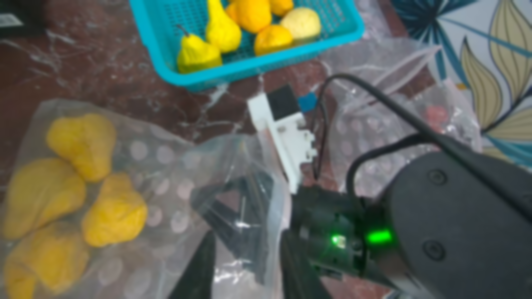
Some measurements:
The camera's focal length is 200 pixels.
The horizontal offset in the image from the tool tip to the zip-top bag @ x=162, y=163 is 13 centimetres left.
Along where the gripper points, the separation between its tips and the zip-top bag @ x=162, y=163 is 19 centimetres.
